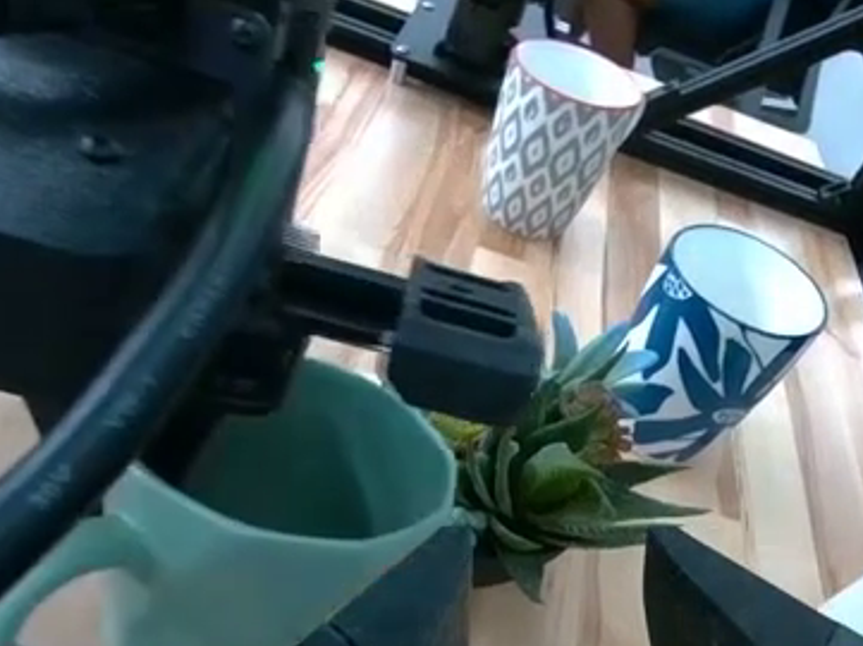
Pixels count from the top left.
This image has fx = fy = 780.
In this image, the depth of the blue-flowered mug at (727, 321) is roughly 13.6in.
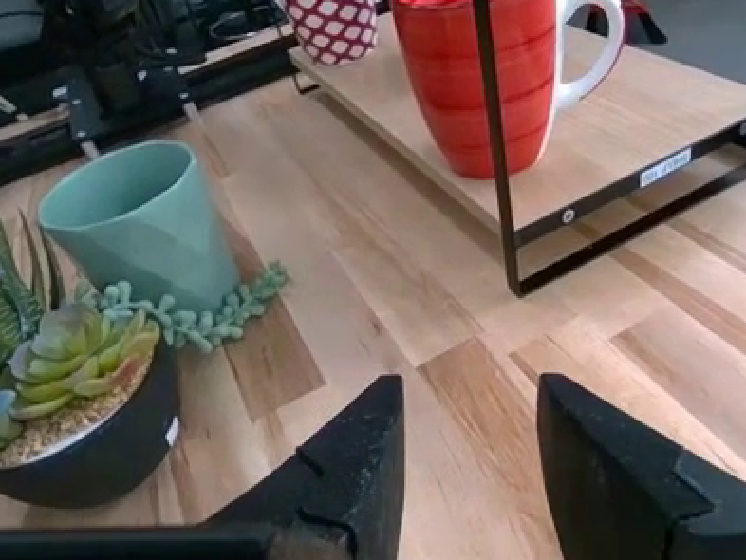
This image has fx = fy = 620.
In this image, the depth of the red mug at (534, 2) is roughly 11.4in.
